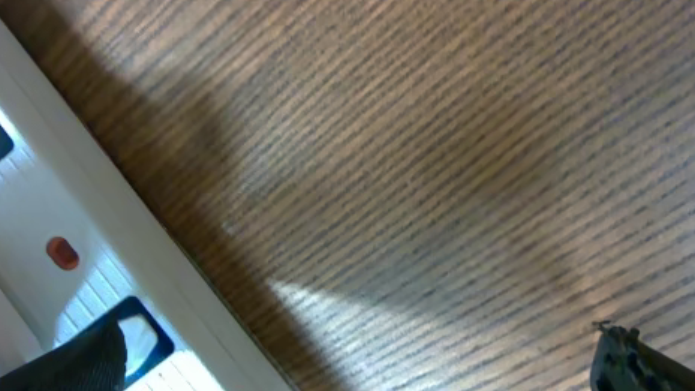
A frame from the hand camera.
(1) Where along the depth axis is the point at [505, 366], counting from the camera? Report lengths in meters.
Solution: 0.11 meters
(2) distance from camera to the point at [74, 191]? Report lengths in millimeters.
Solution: 103 millimeters
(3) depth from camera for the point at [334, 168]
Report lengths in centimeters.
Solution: 10 centimeters
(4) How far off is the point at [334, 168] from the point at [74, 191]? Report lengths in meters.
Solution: 0.06 meters
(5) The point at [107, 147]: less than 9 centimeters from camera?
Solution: No
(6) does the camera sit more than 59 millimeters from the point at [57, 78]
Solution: Yes
